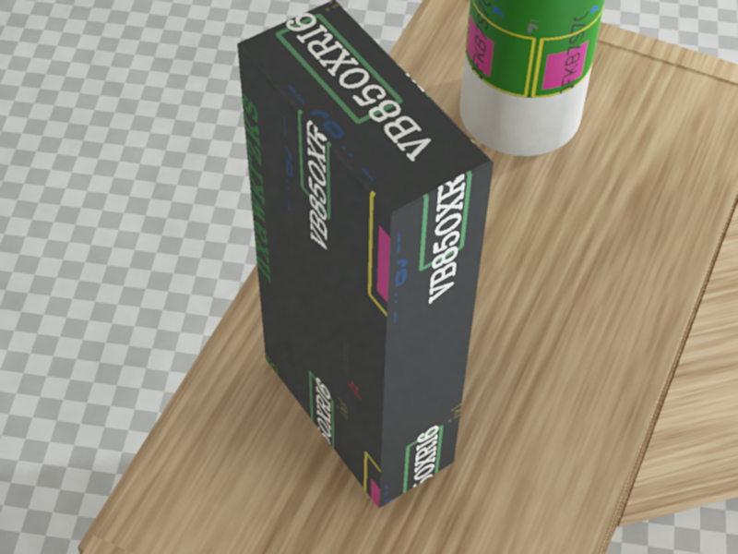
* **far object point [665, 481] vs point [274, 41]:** Point [665, 481]
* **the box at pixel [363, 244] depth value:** 41 centimeters
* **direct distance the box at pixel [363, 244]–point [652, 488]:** 69 centimeters
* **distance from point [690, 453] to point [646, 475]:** 4 centimeters
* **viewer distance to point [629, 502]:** 105 centimeters
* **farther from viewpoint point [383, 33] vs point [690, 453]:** Point [383, 33]
